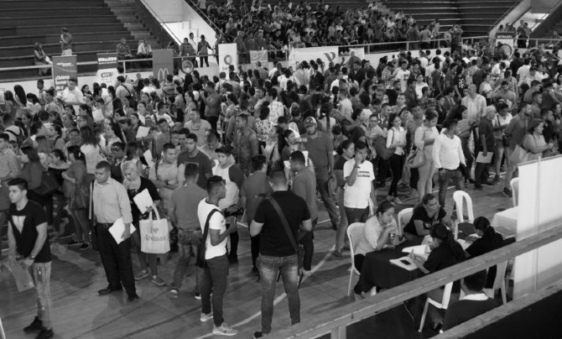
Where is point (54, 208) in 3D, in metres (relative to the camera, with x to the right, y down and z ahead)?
(-3.70, 0.64, 11.04)

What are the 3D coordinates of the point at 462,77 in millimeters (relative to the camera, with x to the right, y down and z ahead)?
(4282, -2166, 15906)

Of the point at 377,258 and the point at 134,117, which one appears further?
the point at 134,117

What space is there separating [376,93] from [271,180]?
25.0 ft

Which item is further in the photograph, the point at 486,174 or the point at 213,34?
the point at 213,34

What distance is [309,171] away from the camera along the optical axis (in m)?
7.52

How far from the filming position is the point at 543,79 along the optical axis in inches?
581

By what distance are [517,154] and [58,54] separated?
16538mm

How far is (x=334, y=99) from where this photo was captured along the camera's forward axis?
13273 mm

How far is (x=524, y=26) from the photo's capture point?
29203mm

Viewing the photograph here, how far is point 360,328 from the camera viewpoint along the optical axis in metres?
6.54

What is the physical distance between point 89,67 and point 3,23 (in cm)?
396

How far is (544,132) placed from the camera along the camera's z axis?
1035cm

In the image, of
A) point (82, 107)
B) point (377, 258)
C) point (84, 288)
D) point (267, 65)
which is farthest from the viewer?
point (267, 65)

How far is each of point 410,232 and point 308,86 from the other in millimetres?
9065

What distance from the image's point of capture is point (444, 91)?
1488 cm

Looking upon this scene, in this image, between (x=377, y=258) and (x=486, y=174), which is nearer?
(x=377, y=258)

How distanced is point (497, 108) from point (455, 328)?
8.51 meters

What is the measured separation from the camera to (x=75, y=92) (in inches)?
568

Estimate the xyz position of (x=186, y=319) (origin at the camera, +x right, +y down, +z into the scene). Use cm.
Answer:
(-97, 155, 696)

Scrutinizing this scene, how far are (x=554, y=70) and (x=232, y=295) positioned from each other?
1294cm

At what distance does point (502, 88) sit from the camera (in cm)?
1336

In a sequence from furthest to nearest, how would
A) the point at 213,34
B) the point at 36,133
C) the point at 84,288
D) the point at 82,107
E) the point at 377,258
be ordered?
the point at 213,34
the point at 82,107
the point at 36,133
the point at 84,288
the point at 377,258
